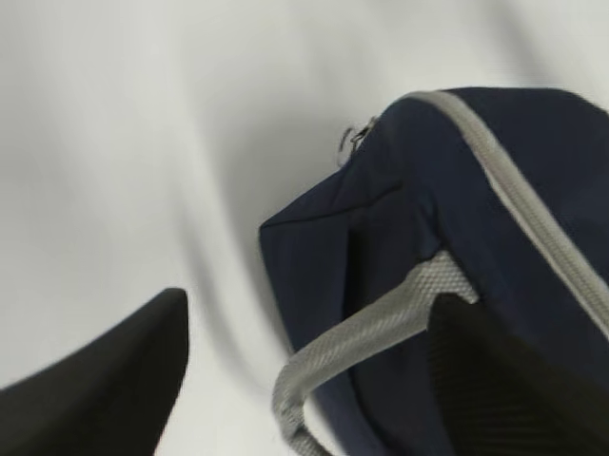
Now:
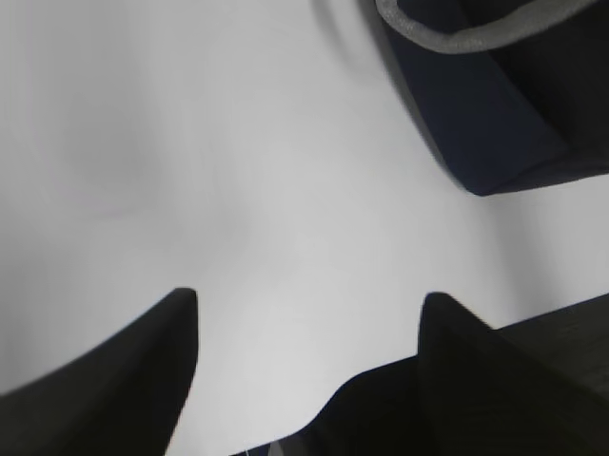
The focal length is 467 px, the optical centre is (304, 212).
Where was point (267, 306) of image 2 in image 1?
out of view
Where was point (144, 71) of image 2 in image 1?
out of view
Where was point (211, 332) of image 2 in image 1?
out of view
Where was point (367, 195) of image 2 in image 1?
out of view
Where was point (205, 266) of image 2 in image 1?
out of view
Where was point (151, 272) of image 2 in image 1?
out of view
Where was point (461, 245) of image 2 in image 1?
out of view
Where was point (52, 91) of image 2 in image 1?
out of view
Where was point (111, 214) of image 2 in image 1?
out of view
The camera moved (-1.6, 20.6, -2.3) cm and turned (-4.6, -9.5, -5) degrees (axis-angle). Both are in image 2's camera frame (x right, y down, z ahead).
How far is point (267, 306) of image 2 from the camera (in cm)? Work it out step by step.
In image 1: out of view, so can't triangulate
Depth: about 28.7 cm
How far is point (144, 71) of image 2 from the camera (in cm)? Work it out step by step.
In image 1: out of view, so can't triangulate
Depth: about 28.8 cm
